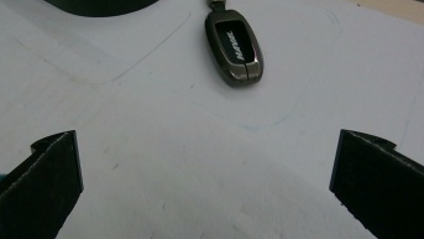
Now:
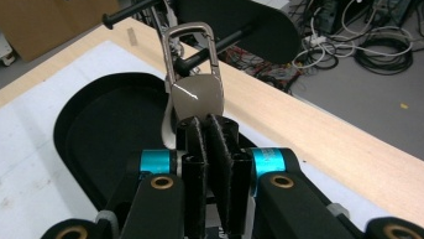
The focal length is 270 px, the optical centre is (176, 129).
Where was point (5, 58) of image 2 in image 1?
out of view
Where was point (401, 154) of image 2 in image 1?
out of view
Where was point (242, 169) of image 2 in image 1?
on the gripper
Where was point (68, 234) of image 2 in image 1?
on the gripper
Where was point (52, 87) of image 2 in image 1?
out of view
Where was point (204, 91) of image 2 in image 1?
moved
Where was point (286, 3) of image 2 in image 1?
out of view
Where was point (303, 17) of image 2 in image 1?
out of view
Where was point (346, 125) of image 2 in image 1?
out of view
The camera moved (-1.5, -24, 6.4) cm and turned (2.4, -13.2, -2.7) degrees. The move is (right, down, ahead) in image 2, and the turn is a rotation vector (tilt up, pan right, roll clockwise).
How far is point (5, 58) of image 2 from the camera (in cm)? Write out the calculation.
Match in image 1: out of view, so can't triangulate
Depth by eye ≈ 167.0 cm
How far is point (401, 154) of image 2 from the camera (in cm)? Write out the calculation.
Match in image 1: out of view, so can't triangulate
Depth by eye ≈ 27.8 cm
